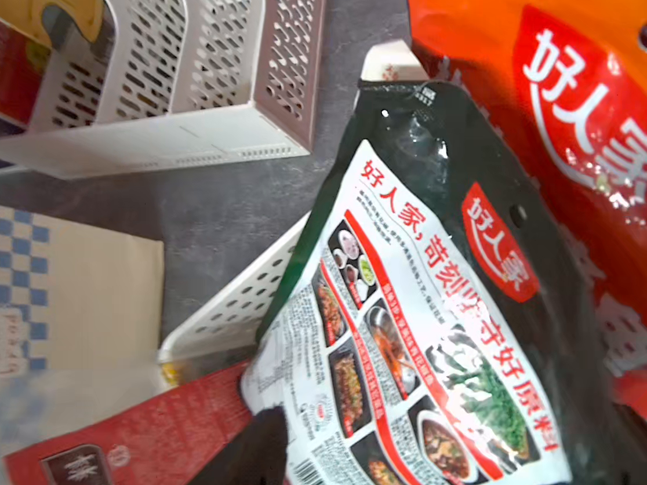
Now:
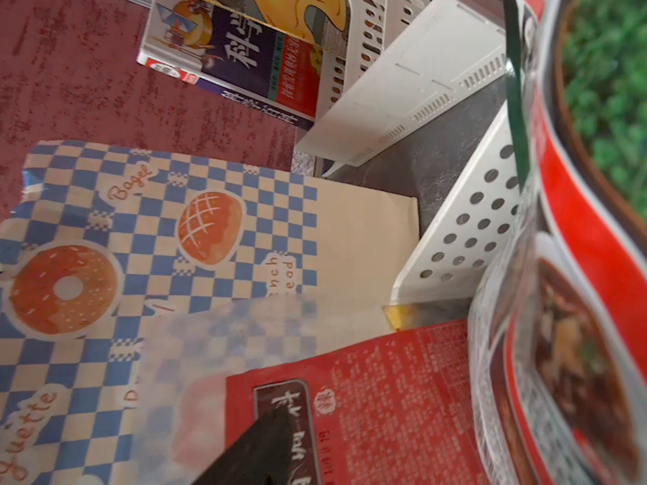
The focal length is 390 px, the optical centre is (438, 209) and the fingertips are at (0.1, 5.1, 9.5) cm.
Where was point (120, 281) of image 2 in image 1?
out of view
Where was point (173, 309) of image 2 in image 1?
out of view
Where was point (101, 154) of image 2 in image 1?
out of view
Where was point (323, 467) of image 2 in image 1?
out of view
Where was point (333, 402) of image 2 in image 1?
[126, 455]
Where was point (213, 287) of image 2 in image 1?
out of view
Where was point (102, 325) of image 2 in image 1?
out of view
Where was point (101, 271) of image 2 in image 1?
out of view
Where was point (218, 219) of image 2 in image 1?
out of view
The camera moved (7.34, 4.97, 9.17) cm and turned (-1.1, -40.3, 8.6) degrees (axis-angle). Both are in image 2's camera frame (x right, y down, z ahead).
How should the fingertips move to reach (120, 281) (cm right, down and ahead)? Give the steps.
In image 1: out of view, so can't triangulate
Depth by eye: about 21.5 cm
Right of the camera: about -17.6 cm
Down from the camera: about 3.7 cm
Offset = (right, down, depth) - fingertips = (-17.6, 3.7, 21.5) - (0.1, 5.1, 9.5) = (-17.7, -1.4, 12.0) cm
If I closed now, would that point be between the fingertips? no
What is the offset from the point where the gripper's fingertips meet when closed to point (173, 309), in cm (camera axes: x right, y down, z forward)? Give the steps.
In image 1: out of view, so can't triangulate
Depth by eye: about 22.3 cm
Right of the camera: about -15.2 cm
Down from the camera: about 5.3 cm
Offset = (right, down, depth) - fingertips = (-15.2, 5.3, 22.3) - (0.1, 5.1, 9.5) = (-15.3, 0.2, 12.8) cm
If I closed now, would that point be between the fingertips? no
